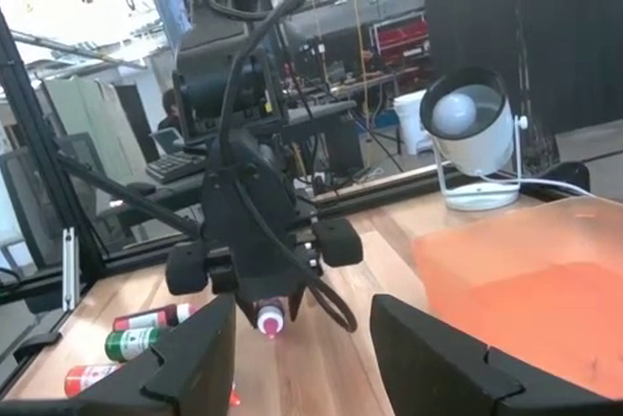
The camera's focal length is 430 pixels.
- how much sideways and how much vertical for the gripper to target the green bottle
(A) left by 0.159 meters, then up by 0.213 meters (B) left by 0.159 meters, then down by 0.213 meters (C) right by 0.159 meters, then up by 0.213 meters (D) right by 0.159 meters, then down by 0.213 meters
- (B)
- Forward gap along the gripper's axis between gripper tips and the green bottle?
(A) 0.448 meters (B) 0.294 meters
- (B)
